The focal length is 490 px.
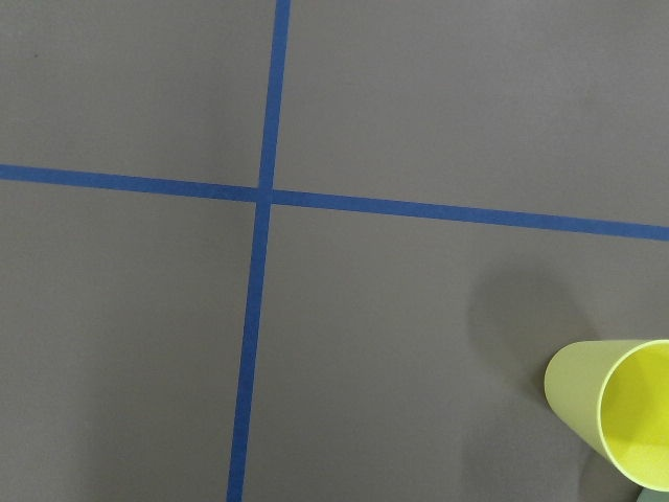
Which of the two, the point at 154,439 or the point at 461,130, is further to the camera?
the point at 461,130

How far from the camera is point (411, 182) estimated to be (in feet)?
1.102

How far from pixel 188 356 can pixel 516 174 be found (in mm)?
256

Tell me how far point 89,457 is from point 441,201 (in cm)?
28.9

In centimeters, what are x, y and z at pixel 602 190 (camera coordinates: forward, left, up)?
(34.2, -18.8, 4.4)

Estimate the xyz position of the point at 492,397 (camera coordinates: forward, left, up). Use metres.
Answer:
(0.329, -0.107, -0.098)

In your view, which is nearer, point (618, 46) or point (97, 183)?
point (97, 183)

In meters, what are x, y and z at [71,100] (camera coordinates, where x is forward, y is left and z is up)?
(0.328, 0.178, 0.103)

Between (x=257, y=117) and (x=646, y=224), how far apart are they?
282 mm

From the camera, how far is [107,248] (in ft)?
1.062

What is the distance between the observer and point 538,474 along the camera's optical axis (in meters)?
0.327

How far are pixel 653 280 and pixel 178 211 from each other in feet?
1.091

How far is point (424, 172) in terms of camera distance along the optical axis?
0.337 metres

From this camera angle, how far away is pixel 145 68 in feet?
1.088

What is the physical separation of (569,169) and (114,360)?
0.336 meters

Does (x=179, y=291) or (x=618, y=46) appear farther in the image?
(x=618, y=46)

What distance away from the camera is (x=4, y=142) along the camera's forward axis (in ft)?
1.064

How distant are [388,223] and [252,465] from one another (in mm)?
185

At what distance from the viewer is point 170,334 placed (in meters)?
0.322

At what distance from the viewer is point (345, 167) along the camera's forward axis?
1.097 feet

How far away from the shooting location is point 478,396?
1.080 ft
